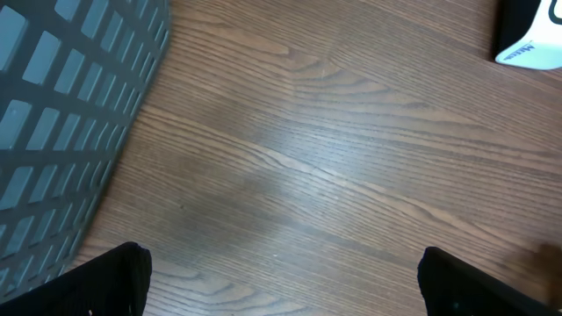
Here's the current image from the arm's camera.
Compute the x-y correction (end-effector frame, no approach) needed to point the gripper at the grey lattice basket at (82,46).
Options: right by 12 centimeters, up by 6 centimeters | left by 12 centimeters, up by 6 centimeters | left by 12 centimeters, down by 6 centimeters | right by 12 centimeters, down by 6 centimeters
left by 12 centimeters, up by 6 centimeters
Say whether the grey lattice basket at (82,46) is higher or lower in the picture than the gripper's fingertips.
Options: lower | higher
higher
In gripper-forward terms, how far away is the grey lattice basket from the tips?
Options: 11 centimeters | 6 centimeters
11 centimeters
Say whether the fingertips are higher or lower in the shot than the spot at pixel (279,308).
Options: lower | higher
higher
